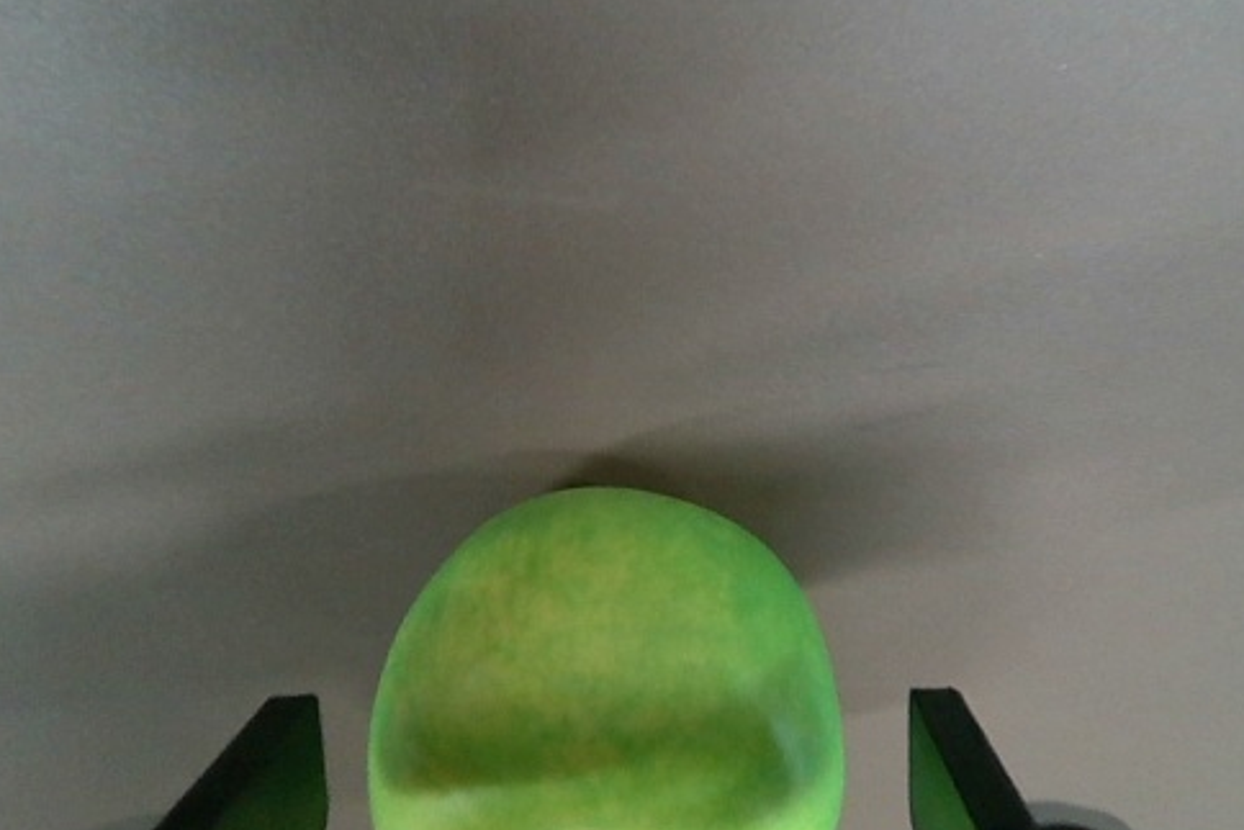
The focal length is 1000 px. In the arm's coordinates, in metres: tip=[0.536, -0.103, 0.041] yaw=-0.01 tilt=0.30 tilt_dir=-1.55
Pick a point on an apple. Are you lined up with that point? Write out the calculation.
Apple: pixel (605, 749)
Where the gripper would land: (616, 710)
Offset right in the picture ≈ -0.001 m
Offset up in the picture ≈ 0.008 m, after correcting for the viewing angle (in raw pixels, the point is below the landing spot)
Picture right, in the arm's axes = (cos(yaw), sin(yaw)) = (cos(-0.01), sin(-0.01)) = (1.000, -0.010)
Picture up, in the arm's axes = (-sin(yaw), cos(yaw)) = (0.010, 1.000)
Move = offset right × picture right + offset up × picture up = -0.001 × (1.000, -0.010) + 0.008 × (0.010, 1.000) = (-0.001, 0.008) m
New position = tip + move = (0.536, -0.103) + (-0.001, 0.008) = (0.535, -0.095) m
Length of the move = √((-0.001)² + 0.008²) = 0.008 m
Lined up (within 0.02 m)? 0.008 < 0.02, so yes
